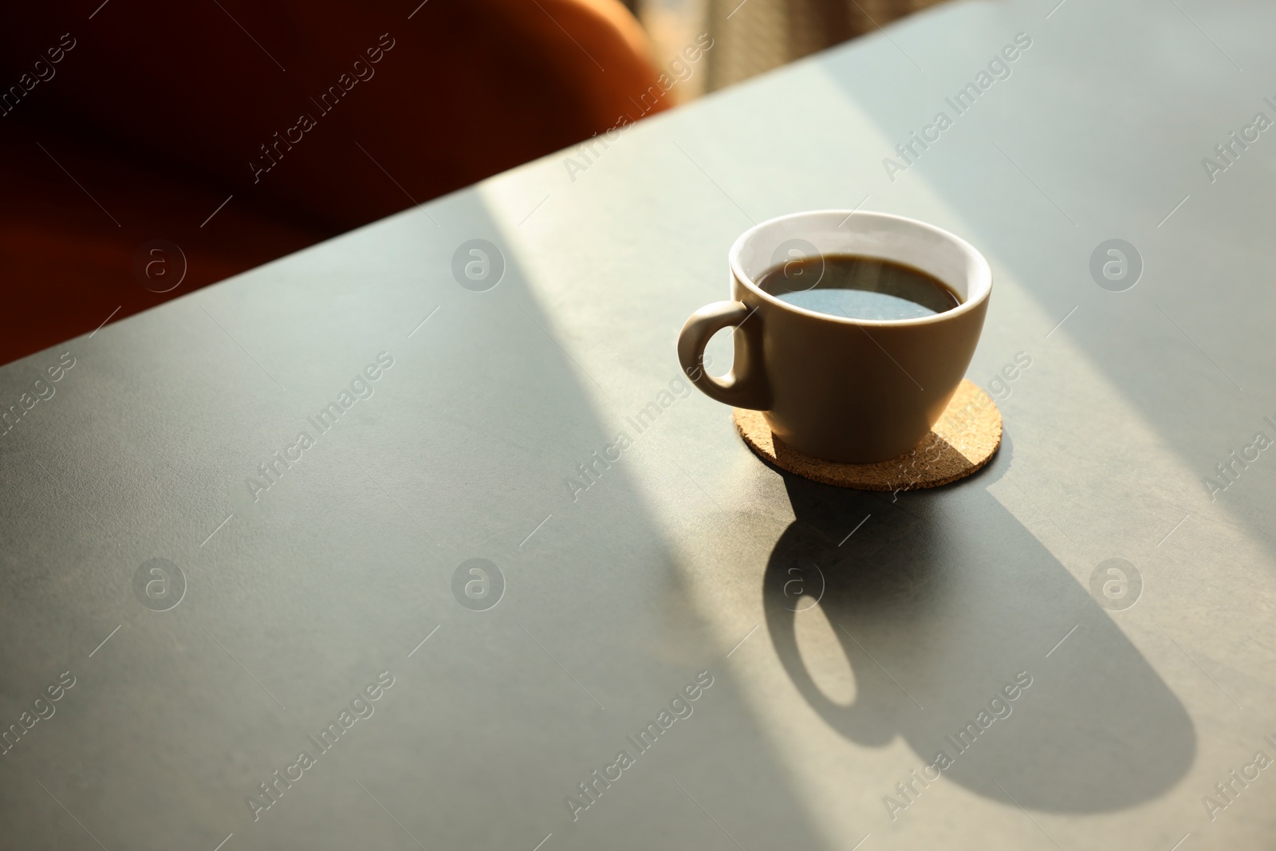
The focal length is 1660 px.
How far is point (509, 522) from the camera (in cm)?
56.8
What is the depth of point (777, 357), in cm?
57.1
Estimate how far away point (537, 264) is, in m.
0.701
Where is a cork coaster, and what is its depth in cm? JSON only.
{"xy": [914, 466], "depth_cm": 58.7}
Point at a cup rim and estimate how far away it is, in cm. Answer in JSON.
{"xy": [931, 319], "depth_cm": 54.9}
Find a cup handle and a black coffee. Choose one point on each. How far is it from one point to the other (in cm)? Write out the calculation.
Cup handle: at (746, 359), depth ≈ 57.9 cm
Black coffee: at (858, 287), depth ≈ 59.2 cm
Offset across the image ≈ 4.9 cm
Depth offset = 59.2 - 57.9 = 1.3 cm
Distance = √(offset across the image² + depth offset²) = √(4.9² + 1.3²) = 5.1 cm
